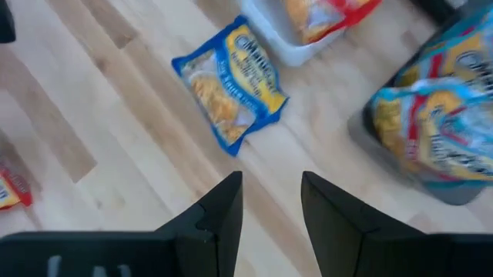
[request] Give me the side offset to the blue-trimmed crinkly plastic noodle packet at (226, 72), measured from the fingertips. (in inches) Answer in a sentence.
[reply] In the left-right direction, the blue-trimmed crinkly plastic noodle packet at (226, 72) is displaced from the claw by 1.6 in to the left.
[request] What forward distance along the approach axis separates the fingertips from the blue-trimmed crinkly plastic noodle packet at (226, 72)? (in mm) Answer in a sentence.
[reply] The blue-trimmed crinkly plastic noodle packet at (226, 72) lies ahead of the gripper tips, along the gripper axis, by 239 mm.
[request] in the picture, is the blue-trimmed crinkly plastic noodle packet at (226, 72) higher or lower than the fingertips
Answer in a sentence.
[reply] In the picture, the blue-trimmed crinkly plastic noodle packet at (226, 72) appears higher than the fingertips.
